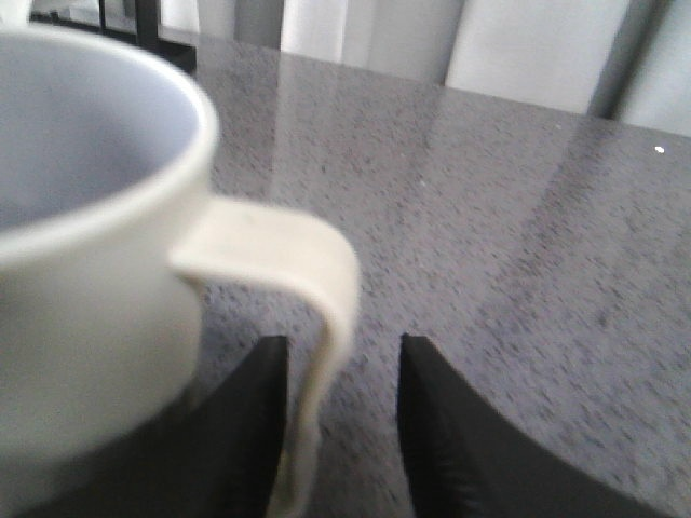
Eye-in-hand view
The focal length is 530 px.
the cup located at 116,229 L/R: left
